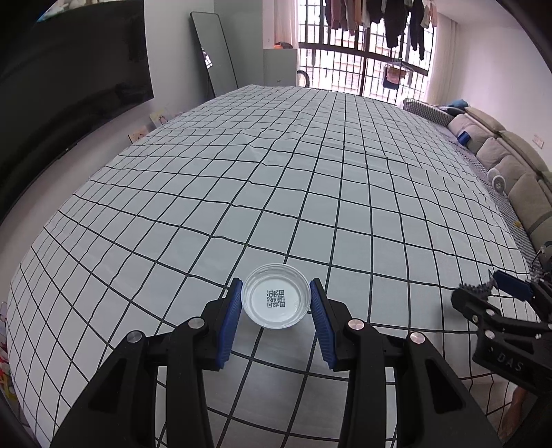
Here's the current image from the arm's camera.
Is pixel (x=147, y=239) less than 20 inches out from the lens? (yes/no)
Yes.
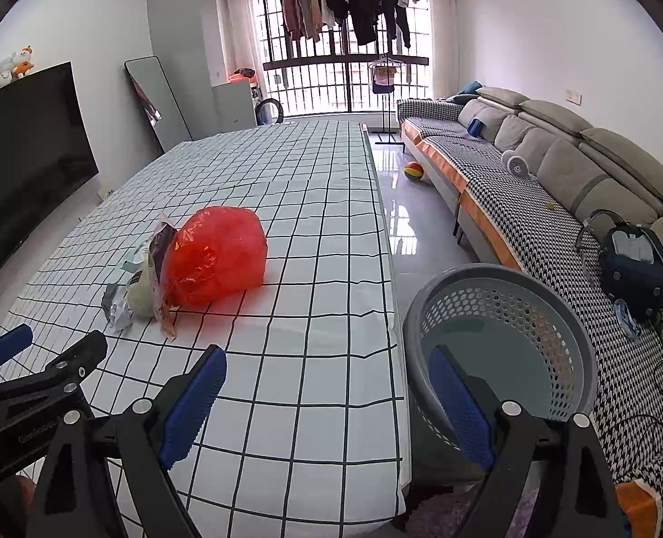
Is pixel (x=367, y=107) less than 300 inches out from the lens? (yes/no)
Yes.
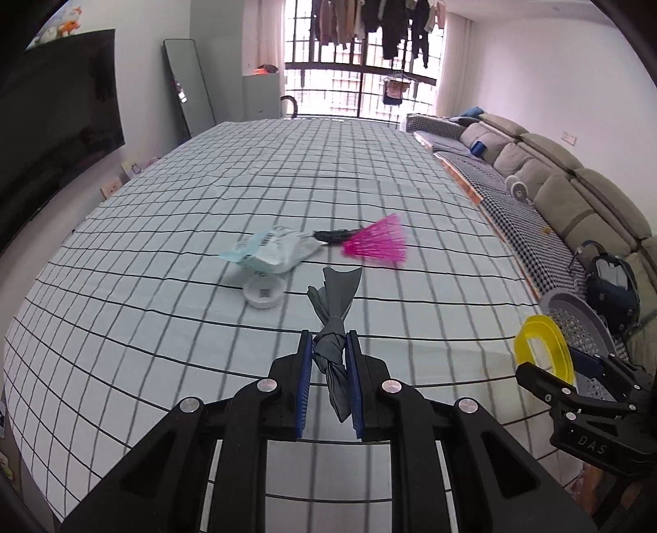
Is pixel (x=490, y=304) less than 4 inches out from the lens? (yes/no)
No.
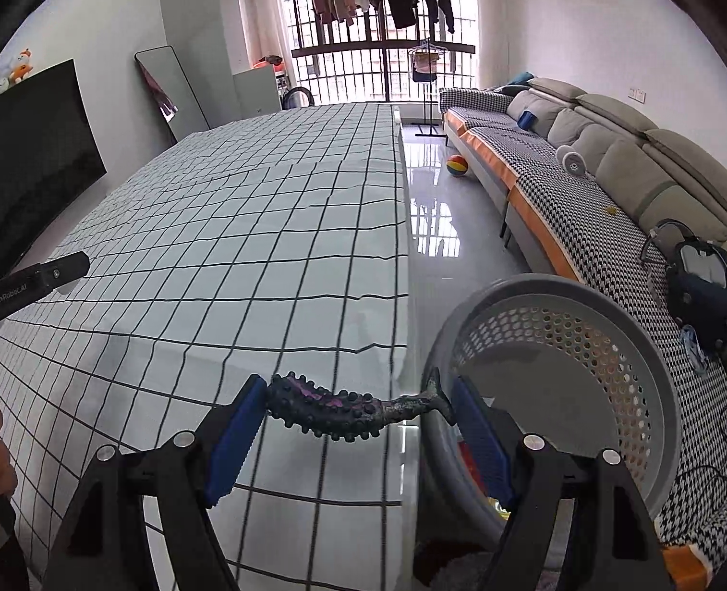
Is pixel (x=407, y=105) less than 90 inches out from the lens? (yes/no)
No.
